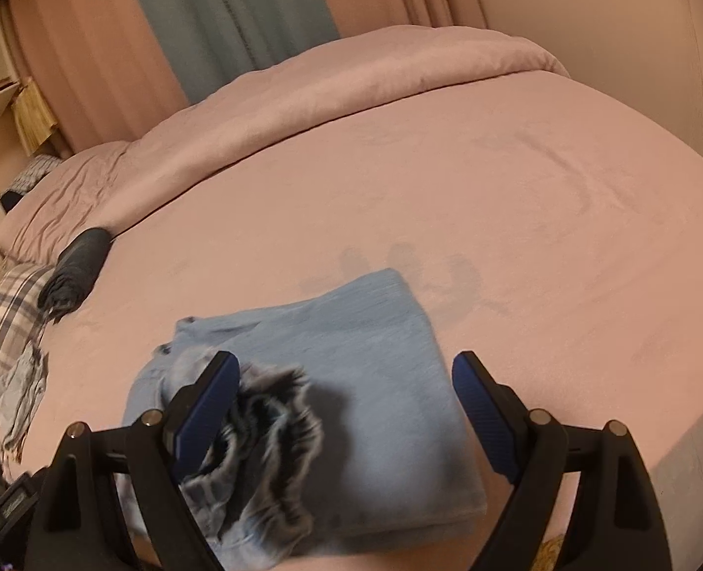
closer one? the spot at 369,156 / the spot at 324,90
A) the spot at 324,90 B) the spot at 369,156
B
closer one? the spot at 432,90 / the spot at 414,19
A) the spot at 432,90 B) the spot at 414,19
A
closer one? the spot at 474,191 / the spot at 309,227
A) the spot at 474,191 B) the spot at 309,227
A
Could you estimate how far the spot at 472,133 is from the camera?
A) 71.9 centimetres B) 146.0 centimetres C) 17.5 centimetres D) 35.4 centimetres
D
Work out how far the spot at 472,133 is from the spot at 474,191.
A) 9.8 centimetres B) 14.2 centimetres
B
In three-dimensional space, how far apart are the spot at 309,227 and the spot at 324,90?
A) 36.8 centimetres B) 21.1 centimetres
A
